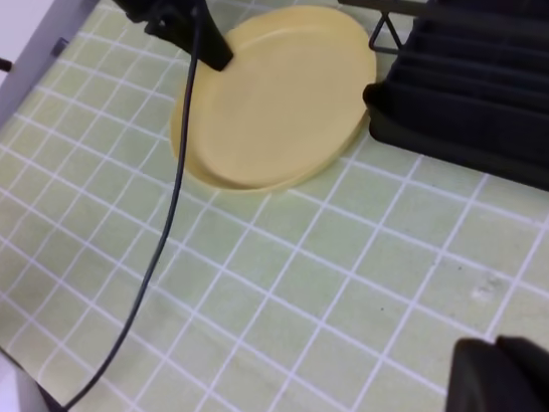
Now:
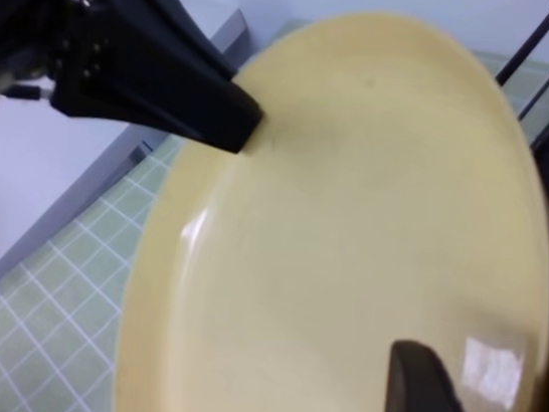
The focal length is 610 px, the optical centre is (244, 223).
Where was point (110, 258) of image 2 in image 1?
[81, 114]
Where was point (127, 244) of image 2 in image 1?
[95, 96]
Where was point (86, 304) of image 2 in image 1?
[68, 163]
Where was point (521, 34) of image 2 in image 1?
out of view
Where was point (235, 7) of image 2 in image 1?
out of view
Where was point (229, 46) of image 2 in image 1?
out of view
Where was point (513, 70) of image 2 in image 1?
out of view
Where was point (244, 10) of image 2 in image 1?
out of view
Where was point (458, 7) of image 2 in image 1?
out of view
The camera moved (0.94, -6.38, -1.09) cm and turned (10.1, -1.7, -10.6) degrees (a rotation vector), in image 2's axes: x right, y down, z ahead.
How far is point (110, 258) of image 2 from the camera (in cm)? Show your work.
Same point in image 1: (81, 114)
Lens distortion: small
Without the rotation = (81, 114) rotated by (-10.1, 1.7, 10.6) degrees = (116, 197)
Parallax in y = 197 - 258 = -61 px
Pixels from centre = 197 - 223 = -26 px
Depth = (focal length × move down - pixels from centre × move ahead) / parallax = (610 × (-6.38) - (-26) × (-1.09)) / (-61) = (-3891.8 - 28.34) / (-61) = -3920.14 / (-61) = 64.3 cm
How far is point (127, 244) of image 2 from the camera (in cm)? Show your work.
Same point in image 1: (95, 96)
Lens distortion: small
Without the rotation = (95, 96) rotated by (-10.1, 1.7, 10.6) degrees = (133, 183)
Parallax in y = 183 - 244 = -61 px
Pixels from centre = 183 - 223 = -40 px
Depth = (focal length × move down - pixels from centre × move ahead) / parallax = (610 × (-6.38) - (-40) × (-1.09)) / (-61) = (-3891.8 - 43.6) / (-61) = -3935.4 / (-61) = 64.5 cm
